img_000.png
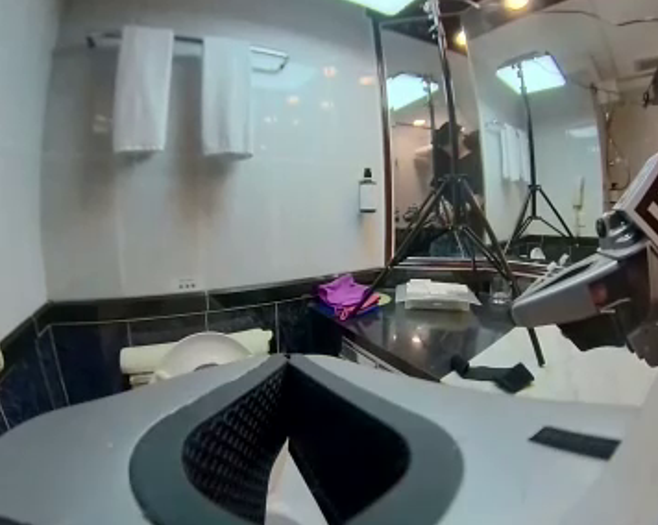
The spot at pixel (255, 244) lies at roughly 845 millimeters from the camera.
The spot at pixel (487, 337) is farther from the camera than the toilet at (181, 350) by 114 millimeters.
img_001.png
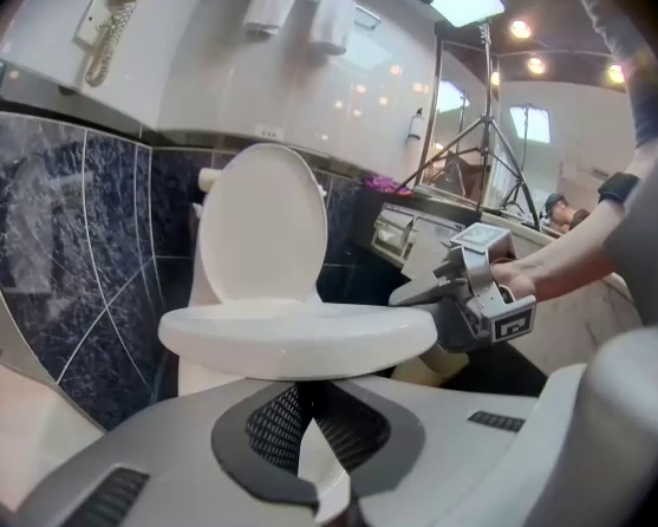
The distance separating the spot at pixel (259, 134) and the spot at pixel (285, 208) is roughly 332 millimeters.
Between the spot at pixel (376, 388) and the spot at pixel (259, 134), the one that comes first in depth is the spot at pixel (376, 388).
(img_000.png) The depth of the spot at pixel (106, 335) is 645 millimeters.
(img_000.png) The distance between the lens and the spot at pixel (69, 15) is 390 millimeters.
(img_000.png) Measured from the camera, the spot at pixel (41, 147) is 458 millimeters away.
